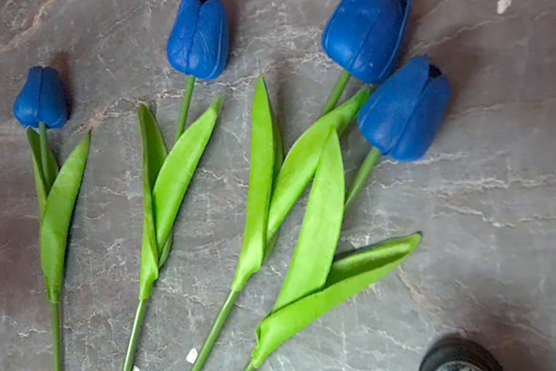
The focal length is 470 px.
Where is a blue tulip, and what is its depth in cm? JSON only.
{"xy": [39, 106], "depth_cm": 32.5}
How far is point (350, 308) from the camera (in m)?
0.23
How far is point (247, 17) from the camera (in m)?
0.28
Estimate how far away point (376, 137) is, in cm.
20.5
